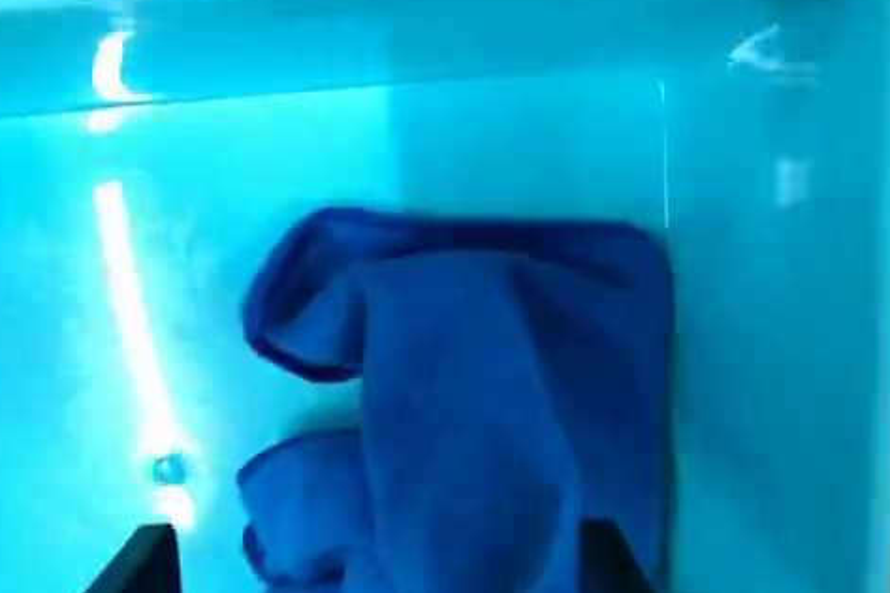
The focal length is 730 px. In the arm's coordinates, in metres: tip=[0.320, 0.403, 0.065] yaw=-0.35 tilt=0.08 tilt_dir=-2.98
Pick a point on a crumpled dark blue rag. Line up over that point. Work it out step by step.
Crumpled dark blue rag: pixel (469, 445)
Where the gripper would land: (394, 498)
Gap right in the picture ≈ 0.018 m
Gap up in the picture ≈ 0.013 m
Picture right, in the arm's axes = (cos(yaw), sin(yaw)) = (cos(-0.35), sin(-0.35)) = (0.939, -0.343)
Picture up, in the arm's axes = (-sin(yaw), cos(yaw)) = (0.343, 0.939)
Move = gap right × picture right + gap up × picture up = 0.018 × (0.939, -0.343) + 0.013 × (0.343, 0.939) = (0.021, 0.006) m
Goal = tip + move = (0.320, 0.403) + (0.021, 0.006) = (0.341, 0.409) m
Length of the move = √(0.021² + 0.006²) = 0.022 m
Lined up before moving (within 0.02 m)? 0.022 ≥ 0.02, so no
